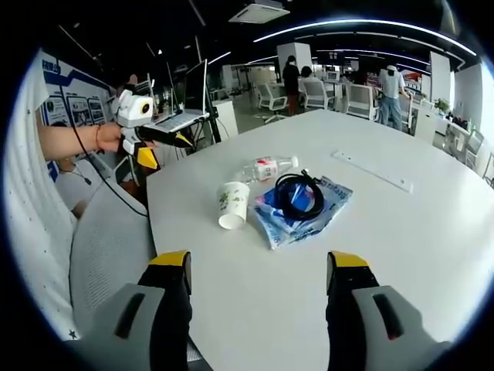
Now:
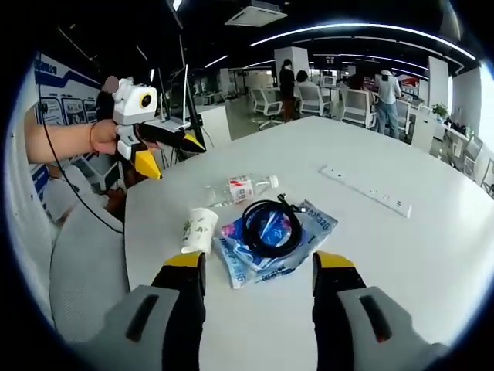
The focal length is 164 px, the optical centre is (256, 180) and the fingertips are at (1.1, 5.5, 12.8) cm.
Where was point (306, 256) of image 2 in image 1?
[329, 220]
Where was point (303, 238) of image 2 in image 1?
[324, 205]
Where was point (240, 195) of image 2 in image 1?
[266, 173]
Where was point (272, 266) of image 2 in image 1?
[303, 228]
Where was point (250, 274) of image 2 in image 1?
[284, 236]
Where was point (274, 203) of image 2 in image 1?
[298, 177]
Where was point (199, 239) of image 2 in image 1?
[237, 208]
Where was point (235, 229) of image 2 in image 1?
[266, 199]
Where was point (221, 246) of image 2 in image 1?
[256, 214]
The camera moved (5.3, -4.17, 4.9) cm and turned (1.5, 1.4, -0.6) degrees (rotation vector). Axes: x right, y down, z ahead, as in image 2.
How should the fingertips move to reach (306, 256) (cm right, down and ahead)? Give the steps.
Match in image 1: (329, 220)
Lens distortion: too large to triangulate
Depth by eye ≈ 24.1 cm
Right of the camera ≈ 8.3 cm
Down from the camera ≈ 12.8 cm
From the fingertips = (right, down, depth) − fingertips = (8.3, 12.8, 24.1) − (1.1, 5.5, 12.8) = (7.2, 7.3, 11.3) cm
Would closing now pinch that exact spot? no
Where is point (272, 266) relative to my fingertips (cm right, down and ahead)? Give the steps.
Match in image 1: (303, 228)
Lens distortion: too large to triangulate
Depth by eye ≈ 24.0 cm
Right of the camera ≈ 2.7 cm
Down from the camera ≈ 14.1 cm
From the fingertips = (right, down, depth) − fingertips = (2.7, 14.1, 24.0) − (1.1, 5.5, 12.8) = (1.6, 8.6, 11.2) cm
Would closing now pinch that exact spot? no
